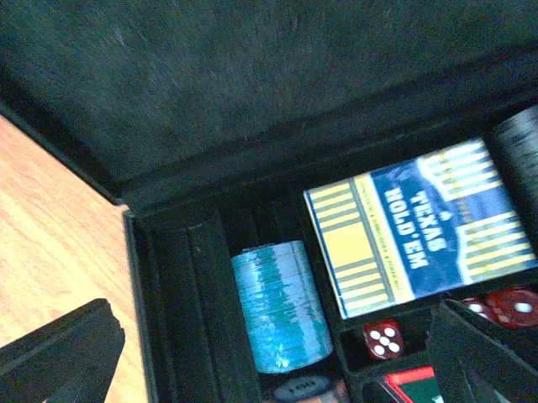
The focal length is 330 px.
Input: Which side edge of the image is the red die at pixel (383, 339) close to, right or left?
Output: Right.
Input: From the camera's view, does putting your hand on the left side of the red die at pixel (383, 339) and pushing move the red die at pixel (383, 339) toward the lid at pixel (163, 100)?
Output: No.
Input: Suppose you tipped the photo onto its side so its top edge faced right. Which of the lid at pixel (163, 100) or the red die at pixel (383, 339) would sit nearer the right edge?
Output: The lid.
